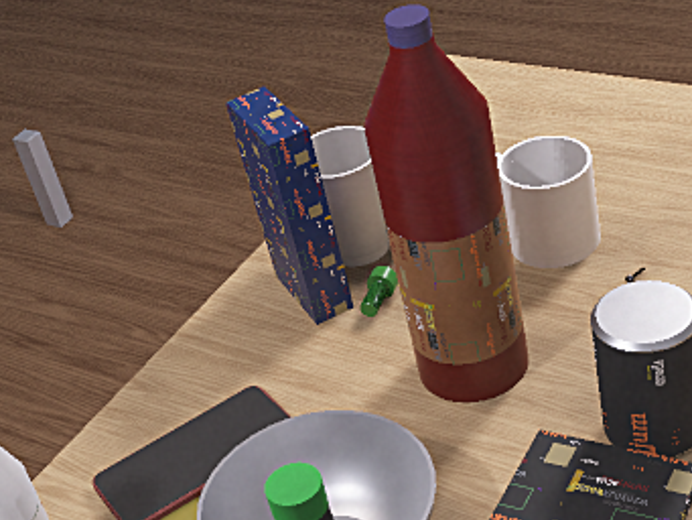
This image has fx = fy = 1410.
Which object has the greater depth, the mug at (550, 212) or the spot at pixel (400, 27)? mug at (550, 212)
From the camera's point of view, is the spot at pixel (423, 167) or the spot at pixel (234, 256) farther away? spot at pixel (234, 256)
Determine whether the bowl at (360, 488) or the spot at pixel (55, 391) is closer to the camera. bowl at (360, 488)
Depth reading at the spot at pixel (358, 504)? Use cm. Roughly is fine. 101
